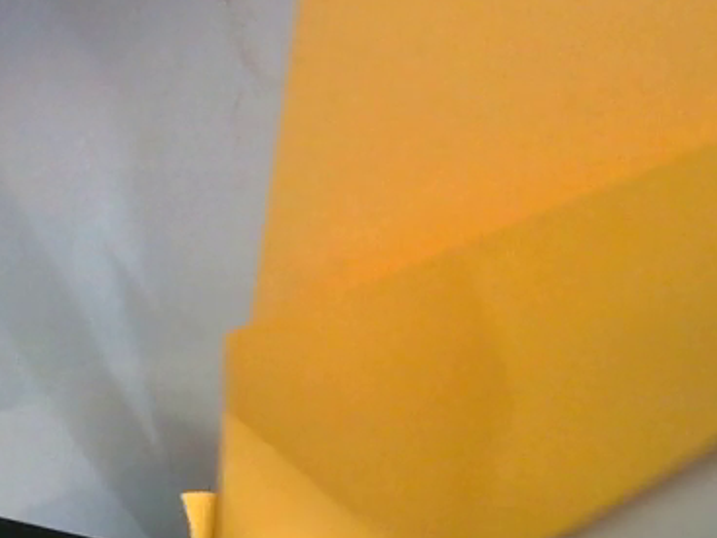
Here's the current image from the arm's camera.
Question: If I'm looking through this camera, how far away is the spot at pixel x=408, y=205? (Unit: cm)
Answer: Roughly 10.1 centimetres

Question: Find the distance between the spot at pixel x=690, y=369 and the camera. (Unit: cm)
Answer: Roughly 7.6 centimetres

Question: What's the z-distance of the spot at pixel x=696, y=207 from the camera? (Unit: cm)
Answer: Roughly 7.3 centimetres

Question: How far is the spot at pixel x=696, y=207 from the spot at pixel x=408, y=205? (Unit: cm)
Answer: Roughly 3.8 centimetres

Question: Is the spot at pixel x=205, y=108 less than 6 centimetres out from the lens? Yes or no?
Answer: No

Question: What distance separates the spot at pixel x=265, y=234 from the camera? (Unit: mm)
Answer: Roughly 126 millimetres

